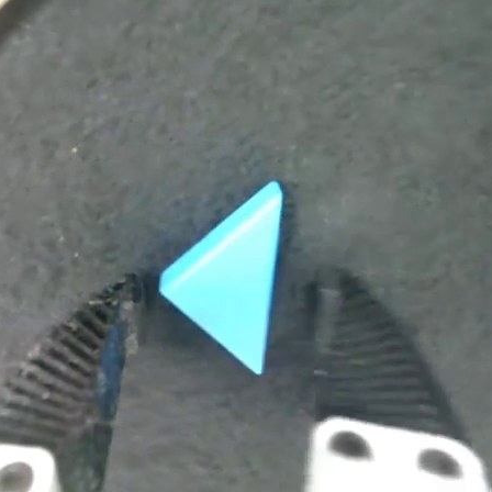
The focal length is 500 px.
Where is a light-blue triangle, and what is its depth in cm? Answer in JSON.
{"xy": [231, 278], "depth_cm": 10.5}
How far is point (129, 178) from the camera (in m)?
0.11
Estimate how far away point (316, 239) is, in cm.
11.4
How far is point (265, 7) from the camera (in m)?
0.09
